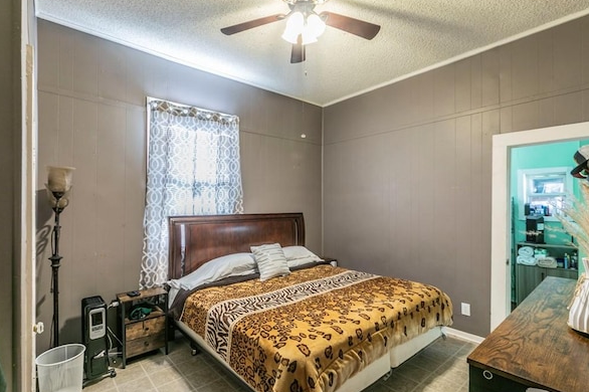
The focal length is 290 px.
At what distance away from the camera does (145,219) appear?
2.99m

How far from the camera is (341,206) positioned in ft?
14.6

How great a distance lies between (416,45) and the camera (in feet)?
9.79

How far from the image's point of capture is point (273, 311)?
2178 mm

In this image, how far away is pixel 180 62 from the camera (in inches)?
129

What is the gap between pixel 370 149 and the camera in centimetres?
408

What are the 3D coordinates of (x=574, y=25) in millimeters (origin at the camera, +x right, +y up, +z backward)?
(2420, 1472, -2543)

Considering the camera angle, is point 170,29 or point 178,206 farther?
point 178,206

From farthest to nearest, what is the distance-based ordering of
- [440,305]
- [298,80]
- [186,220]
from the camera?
[298,80] > [186,220] > [440,305]

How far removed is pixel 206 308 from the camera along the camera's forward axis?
7.73 feet

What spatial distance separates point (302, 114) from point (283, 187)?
1.20 m

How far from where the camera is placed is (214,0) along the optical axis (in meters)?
2.31

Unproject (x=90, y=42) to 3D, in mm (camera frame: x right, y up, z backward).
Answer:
(-1892, 1424, -2718)

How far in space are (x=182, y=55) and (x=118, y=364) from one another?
3123mm

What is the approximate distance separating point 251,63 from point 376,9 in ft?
4.92

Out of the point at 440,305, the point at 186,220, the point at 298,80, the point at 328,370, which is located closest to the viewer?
the point at 328,370

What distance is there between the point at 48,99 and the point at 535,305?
3.87m

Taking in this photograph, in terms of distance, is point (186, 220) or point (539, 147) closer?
point (186, 220)

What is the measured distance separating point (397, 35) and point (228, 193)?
97.2 inches

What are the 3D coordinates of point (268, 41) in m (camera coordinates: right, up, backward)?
(-0.25, 1.52, -2.89)

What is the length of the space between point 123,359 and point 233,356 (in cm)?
126

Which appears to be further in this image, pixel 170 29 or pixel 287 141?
pixel 287 141

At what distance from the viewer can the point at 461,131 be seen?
3.21 m
